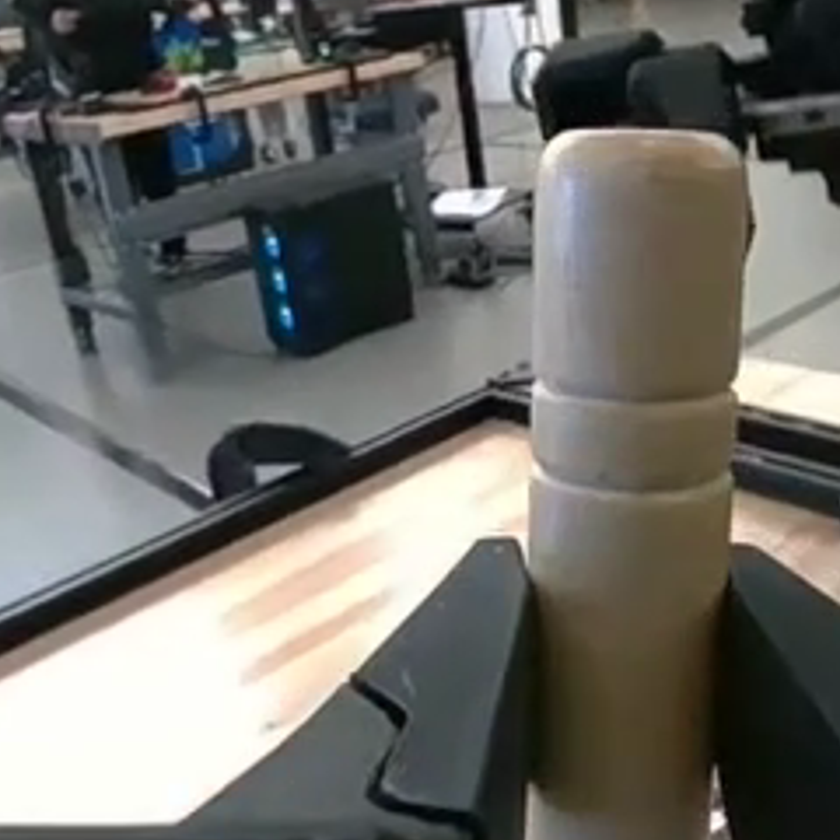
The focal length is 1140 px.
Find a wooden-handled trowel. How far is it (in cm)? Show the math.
Location: (635, 481)
Endpoints: (532, 579), (721, 588)
Apparent size = √((721 − 532)² + (588 − 579)²) = 189 px
Physical size ≈ 1.6 cm
Depth = focal length × physical size / apparent size = 1140 × 1.6 / 189 = 9.7 cm
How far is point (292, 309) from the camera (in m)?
3.639
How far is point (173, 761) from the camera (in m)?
0.522
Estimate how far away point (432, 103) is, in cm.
453.7
